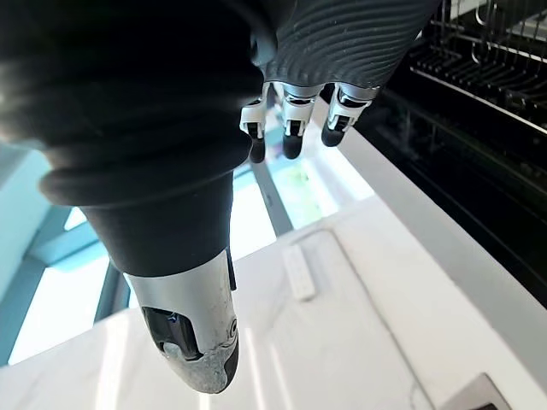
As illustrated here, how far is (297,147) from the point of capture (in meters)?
0.175

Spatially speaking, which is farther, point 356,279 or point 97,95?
point 356,279

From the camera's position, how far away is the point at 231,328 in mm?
80

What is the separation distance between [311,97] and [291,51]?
0.212 feet

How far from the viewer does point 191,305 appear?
0.067 meters

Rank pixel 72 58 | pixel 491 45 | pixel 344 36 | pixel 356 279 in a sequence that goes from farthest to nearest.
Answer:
pixel 356 279, pixel 491 45, pixel 344 36, pixel 72 58

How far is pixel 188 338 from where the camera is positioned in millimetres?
71

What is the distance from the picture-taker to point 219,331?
2.97 inches

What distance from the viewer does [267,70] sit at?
0.282 feet

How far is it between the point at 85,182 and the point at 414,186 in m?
0.310

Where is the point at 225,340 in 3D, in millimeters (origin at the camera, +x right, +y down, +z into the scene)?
(-12, 38, 79)

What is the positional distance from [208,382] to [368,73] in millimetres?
119

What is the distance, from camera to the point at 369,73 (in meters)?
0.092

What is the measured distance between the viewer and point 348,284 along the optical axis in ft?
2.669

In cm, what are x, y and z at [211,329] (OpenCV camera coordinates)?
(-1.5, 3.2, 7.3)

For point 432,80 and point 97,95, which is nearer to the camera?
point 97,95

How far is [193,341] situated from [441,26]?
0.739 m

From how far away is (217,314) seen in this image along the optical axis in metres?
0.073

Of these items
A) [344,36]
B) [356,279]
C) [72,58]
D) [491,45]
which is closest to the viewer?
[72,58]

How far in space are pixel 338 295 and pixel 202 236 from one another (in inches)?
32.20

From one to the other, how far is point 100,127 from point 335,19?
0.062 metres

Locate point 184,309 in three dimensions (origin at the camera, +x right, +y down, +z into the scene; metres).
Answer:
(-0.021, 0.024, 0.067)
